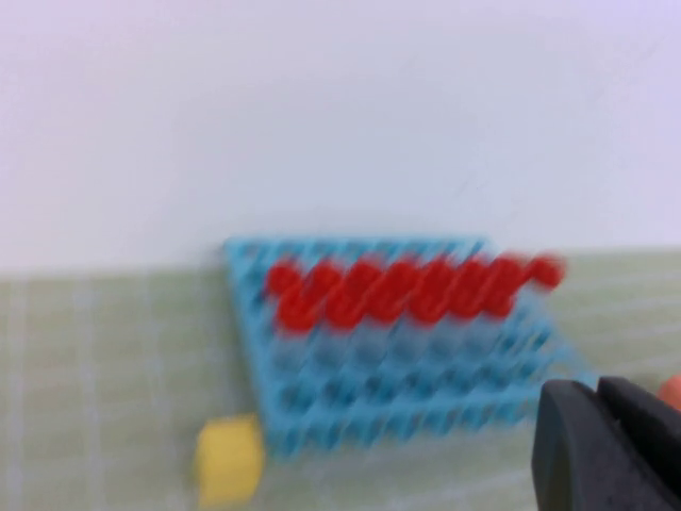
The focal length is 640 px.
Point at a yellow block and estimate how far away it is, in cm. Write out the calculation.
Position in the image: (230, 449)
Edge pixels: (196, 463), (264, 457)
Size in the image = √((264 - 196)² + (463 - 457)²) = 68 px
Physical size ≈ 4.3 cm
Depth = focal length · physical size / size in the image = 640 · 4.3 / 68 = 40.5 cm
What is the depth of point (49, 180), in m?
0.505
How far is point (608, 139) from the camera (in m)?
0.632
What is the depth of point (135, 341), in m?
0.527
